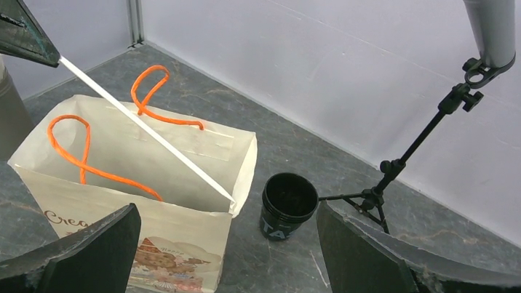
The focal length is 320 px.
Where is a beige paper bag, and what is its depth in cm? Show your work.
Position in the image: (186, 219)
Opposite edges: (9, 161), (231, 219)
Apparent size = sqrt((231 - 9)^2 + (219 - 161)^2) = 229 px
True size: about 21.3 cm
Depth = focal length * true size / apparent size = 320 * 21.3 / 229 = 29.8 cm
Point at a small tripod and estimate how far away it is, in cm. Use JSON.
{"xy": [476, 68], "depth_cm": 39.8}
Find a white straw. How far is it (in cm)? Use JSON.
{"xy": [70, 65], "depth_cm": 29.1}
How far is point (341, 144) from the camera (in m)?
0.760
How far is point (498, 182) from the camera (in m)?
0.615
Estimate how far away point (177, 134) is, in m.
0.376
